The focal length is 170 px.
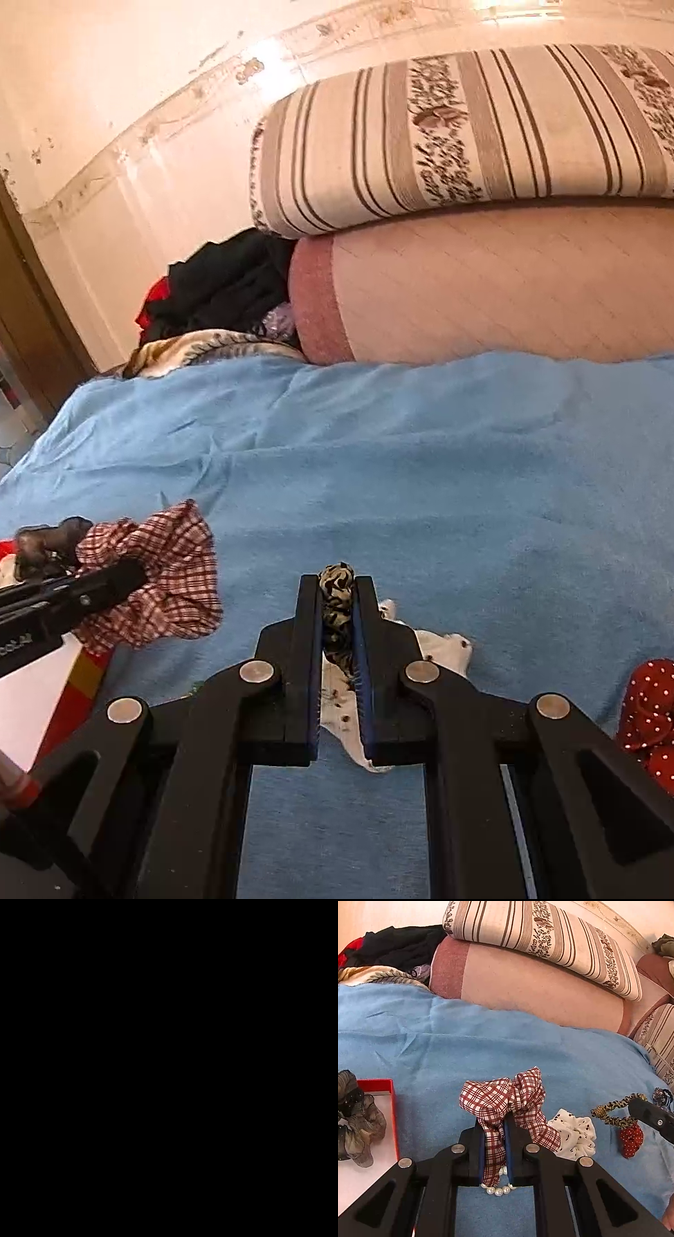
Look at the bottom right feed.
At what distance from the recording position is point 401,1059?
0.767 feet

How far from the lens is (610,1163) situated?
0.214m

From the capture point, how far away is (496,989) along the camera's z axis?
1.499ft

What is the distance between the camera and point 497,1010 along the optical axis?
46.1 cm

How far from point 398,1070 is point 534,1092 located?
20.2 centimetres

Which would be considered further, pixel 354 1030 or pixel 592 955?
pixel 592 955

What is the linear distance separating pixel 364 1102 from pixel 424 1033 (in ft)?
0.553

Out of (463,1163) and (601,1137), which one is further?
(601,1137)

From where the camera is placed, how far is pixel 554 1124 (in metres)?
0.206

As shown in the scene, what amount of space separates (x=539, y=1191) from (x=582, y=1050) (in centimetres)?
43.4

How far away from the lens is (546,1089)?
281 millimetres

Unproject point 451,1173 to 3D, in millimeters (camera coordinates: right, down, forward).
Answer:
(-22, 44, 60)

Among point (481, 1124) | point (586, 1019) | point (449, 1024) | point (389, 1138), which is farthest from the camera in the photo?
point (586, 1019)

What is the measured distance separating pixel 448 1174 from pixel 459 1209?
0.123m

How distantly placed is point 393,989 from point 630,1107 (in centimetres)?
52.7

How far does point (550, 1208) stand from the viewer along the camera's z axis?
4.3 centimetres

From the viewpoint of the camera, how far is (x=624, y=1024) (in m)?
0.610

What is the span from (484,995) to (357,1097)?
1.386 ft

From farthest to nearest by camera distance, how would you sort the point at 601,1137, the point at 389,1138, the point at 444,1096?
the point at 601,1137 → the point at 444,1096 → the point at 389,1138

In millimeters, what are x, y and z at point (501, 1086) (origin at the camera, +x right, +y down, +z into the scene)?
(-3, 11, 114)

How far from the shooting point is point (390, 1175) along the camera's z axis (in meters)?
0.050

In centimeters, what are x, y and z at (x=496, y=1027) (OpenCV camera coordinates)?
(-2.2, -9.0, 37.0)

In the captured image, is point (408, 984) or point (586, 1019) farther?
point (586, 1019)
